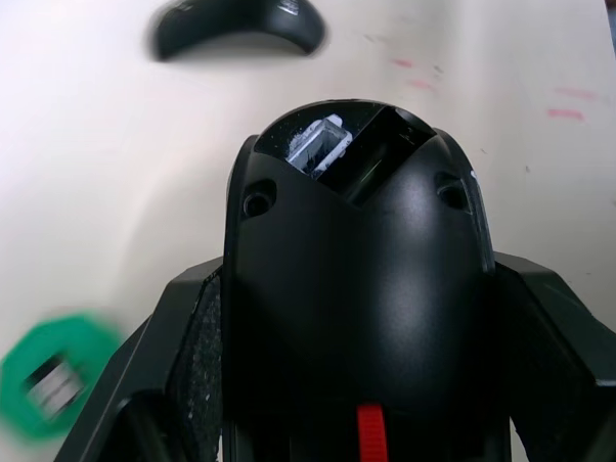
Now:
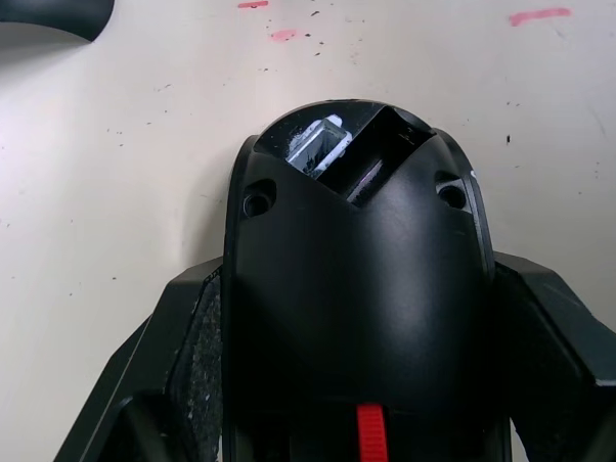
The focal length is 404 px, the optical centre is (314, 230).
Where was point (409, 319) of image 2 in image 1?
moved
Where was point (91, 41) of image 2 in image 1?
[306, 56]
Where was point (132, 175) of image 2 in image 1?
hidden
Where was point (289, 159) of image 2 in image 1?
on the gripper
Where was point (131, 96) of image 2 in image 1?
[326, 90]
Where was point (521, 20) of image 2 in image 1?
[555, 114]
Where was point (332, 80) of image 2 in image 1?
[439, 114]
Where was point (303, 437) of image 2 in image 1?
on the gripper
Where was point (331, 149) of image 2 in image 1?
moved
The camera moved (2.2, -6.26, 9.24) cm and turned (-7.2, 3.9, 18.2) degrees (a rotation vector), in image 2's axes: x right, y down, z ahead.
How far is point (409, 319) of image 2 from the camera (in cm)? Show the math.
Same point in image 1: it moved, so can't triangulate
Depth ≈ 7.5 cm
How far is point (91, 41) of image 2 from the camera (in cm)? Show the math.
Same point in image 1: (306, 56)
Lens distortion: small
Corrected for the turn = (306, 56) rotated by (7.2, -3.9, -18.2) degrees = (211, 8)
Parallax in x = 211 - 91 = 120 px
Pixels from centre = 211 - 314 = -103 px
Depth = (focal length * move right - pixels from centre * move ahead) / parallax = (404 * 2.2 - (-103) * 9.24) / 120 = (888.8 - (-951.72)) / 120 = 1840.52 / 120 = 15.3 cm
